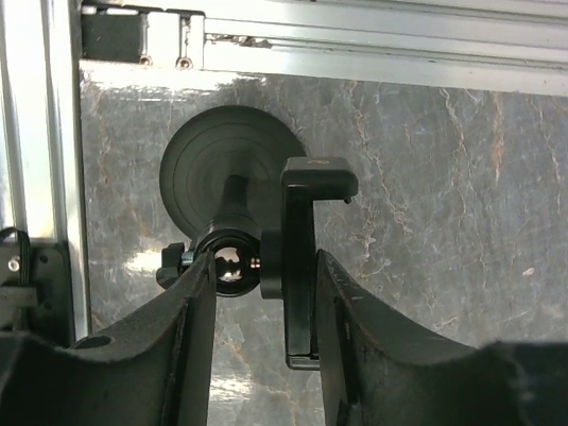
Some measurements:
From this vantage point, how far off is the spot at pixel (483, 334)? Use inches. Round it. Don't use digits.
fifteen inches

Distance of the spot at pixel (455, 0) from the lens? Use inches. Round it. Don't use digits.
twelve inches

what depth is the spot at pixel (550, 290) at
Use inches. Round it. Don't use digits.
fifteen inches

Camera-to-spot at pixel (142, 297) range? Use inches. Round it. Don't use digits.
thirteen inches

